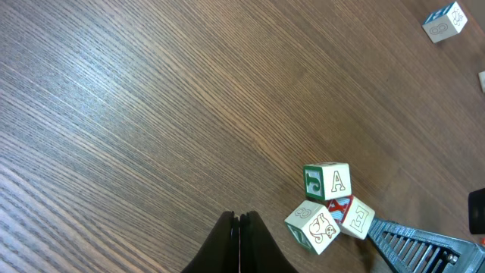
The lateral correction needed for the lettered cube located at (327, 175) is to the right.
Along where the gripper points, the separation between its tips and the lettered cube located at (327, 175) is 0.108 meters.
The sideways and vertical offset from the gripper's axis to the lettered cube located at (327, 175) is 0.075 meters to the right and 0.052 meters down.
